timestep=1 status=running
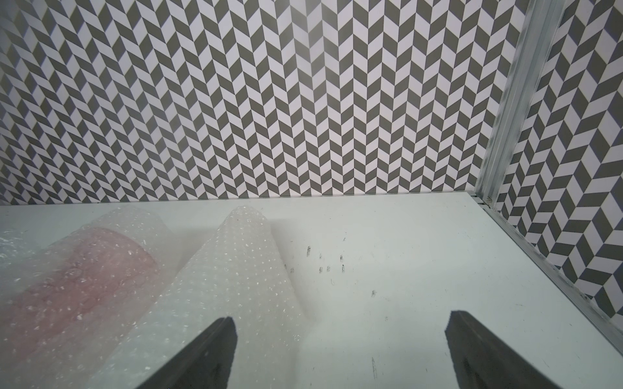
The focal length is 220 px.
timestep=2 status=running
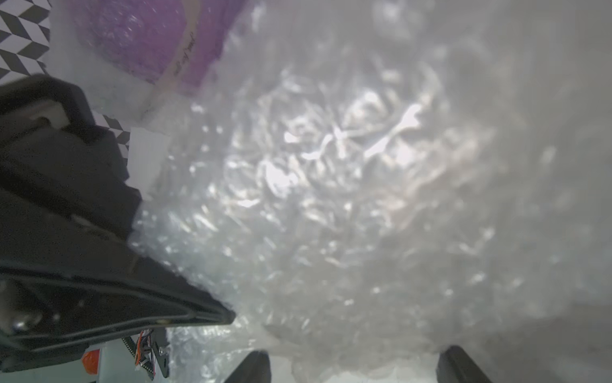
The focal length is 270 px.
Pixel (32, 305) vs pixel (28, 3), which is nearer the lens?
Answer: Pixel (32, 305).
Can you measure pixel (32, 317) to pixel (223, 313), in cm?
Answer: 6.5 centimetres.
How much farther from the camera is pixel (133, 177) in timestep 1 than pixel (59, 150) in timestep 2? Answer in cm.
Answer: 41.4 centimetres.
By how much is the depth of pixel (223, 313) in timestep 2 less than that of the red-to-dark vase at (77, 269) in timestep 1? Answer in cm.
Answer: 11.8 centimetres.
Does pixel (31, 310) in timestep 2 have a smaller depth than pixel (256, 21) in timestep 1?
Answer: Yep.
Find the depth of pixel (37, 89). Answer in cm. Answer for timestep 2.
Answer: 11.5 centimetres.
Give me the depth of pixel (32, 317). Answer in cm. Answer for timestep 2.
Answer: 10.1 centimetres.
